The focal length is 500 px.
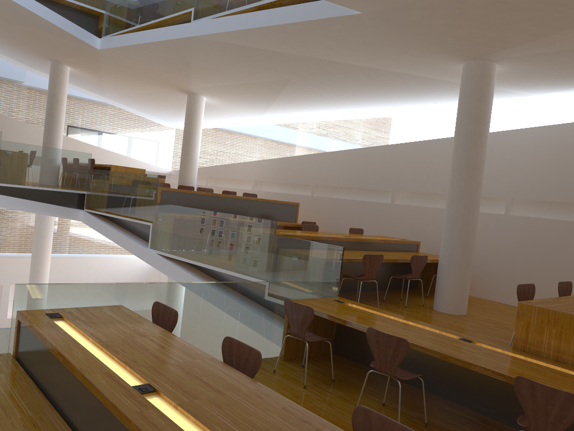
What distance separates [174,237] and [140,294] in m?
3.67

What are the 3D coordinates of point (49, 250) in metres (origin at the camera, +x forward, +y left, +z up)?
(12.05, 5.77, -0.84)

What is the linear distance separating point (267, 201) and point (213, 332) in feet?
17.6

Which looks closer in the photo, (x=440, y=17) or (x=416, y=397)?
(x=416, y=397)

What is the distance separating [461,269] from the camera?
6.37 metres

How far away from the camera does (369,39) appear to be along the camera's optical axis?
6.25m

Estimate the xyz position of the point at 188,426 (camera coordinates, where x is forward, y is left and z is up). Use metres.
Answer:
(2.11, 0.42, -0.89)

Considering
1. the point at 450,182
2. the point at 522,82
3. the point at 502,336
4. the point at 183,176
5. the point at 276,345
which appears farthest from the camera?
the point at 183,176

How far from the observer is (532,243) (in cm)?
750

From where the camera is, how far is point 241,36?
713 cm

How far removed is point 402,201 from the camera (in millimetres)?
9563

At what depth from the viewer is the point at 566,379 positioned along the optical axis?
3.34 metres

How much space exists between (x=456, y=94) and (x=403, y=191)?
6.66 feet

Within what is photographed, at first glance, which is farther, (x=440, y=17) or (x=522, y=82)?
(x=522, y=82)

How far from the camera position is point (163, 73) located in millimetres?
10508

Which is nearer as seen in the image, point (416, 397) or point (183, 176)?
point (416, 397)

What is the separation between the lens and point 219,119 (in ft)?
45.5

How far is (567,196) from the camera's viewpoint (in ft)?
23.5

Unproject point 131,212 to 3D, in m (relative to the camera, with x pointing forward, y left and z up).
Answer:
(8.65, 2.71, 0.04)

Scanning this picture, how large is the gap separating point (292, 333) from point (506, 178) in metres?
5.08

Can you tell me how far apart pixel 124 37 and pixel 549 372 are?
28.2 ft

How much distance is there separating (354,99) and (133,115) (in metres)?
8.36

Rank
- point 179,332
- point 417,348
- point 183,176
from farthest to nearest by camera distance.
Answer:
point 183,176 > point 179,332 > point 417,348
